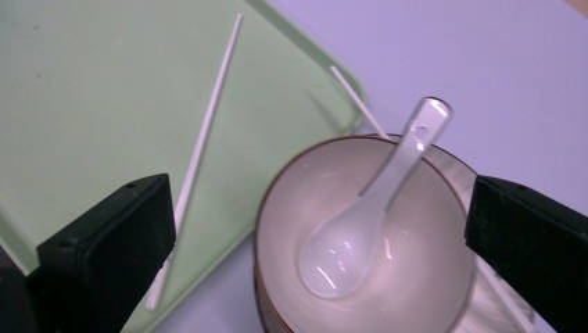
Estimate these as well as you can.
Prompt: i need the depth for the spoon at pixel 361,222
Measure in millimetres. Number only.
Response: 183

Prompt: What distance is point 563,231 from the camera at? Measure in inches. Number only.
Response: 2.5

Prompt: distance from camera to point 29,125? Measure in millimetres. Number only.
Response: 228

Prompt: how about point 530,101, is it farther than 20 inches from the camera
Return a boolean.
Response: False

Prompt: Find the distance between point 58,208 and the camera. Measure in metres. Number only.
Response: 0.211

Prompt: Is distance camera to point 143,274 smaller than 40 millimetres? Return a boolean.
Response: False

